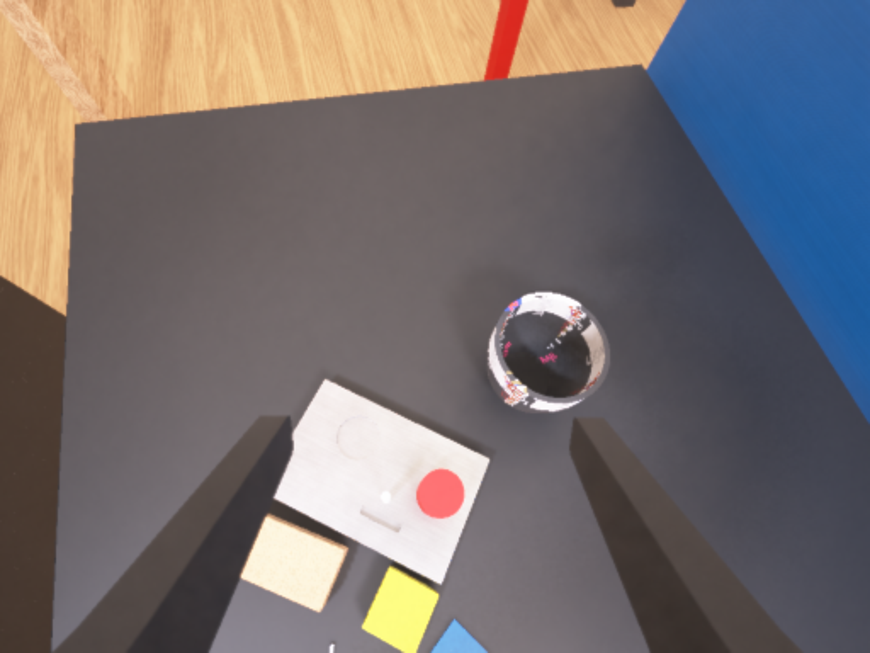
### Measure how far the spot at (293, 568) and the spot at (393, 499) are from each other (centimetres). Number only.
8.6

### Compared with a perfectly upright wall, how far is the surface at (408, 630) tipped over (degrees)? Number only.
90

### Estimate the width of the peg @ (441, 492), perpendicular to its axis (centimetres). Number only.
3.5

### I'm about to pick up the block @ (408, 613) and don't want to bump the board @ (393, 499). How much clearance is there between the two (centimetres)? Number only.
0.6

